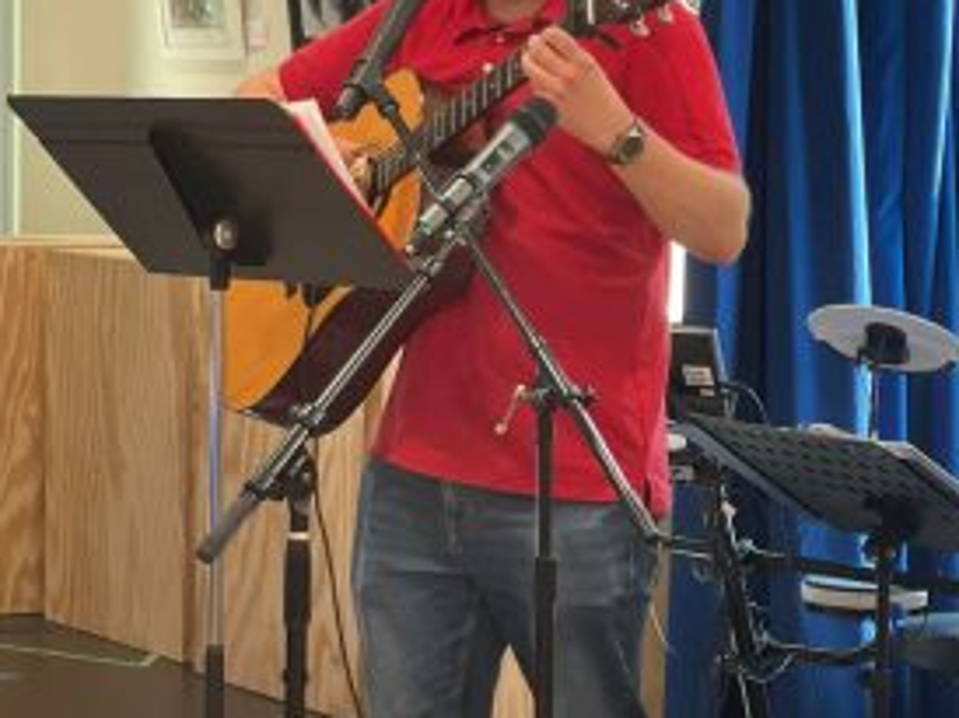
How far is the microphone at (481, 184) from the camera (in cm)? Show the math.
Edges: (547, 104), (412, 254)
Real size across the line of sight: about 19.9 cm
Size in pixels = sqrt((547 - 412)^2 + (254 - 104)^2) = 202 px
Focal length: about 3350 px
Depth = focal length * real size / size in pixels = 3350 * 19.9 / 202 = 330.0 cm
